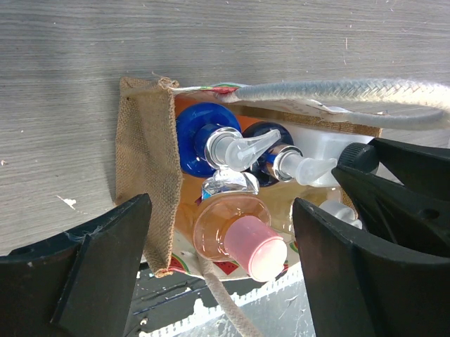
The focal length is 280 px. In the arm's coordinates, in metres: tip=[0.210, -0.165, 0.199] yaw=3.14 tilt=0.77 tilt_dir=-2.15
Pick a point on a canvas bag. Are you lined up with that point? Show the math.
Canvas bag: at (148, 158)
Where the gripper would land if lowered vertically: (186, 176)
Gap right in the image ≈ -0.014 m
Gap up in the image ≈ 0.004 m
Image right, in the arm's axes = (cos(yaw), sin(yaw)) = (cos(3.14), sin(3.14)) = (-1.000, 0.002)
Image up, in the arm's axes = (-sin(yaw), cos(yaw)) = (-0.002, -1.000)
Move = gap right × image right + gap up × image up = -0.014 × (-1.000, 0.002) + 0.004 × (-0.002, -1.000) = (0.014, -0.004) m
Target = tip + move = (0.210, -0.165) + (0.014, -0.004) = (0.224, -0.169) m
Distance to move = √(0.014² + (-0.004)²) = 0.015 m
Lined up (within 0.02 m)? 0.015 < 0.02, so yes
